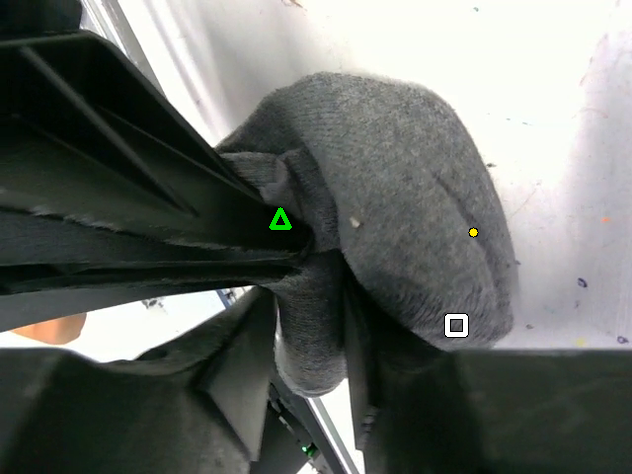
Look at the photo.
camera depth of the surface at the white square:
96 mm
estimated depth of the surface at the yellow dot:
90 mm
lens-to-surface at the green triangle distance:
115 mm
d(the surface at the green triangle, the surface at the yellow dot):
54 mm
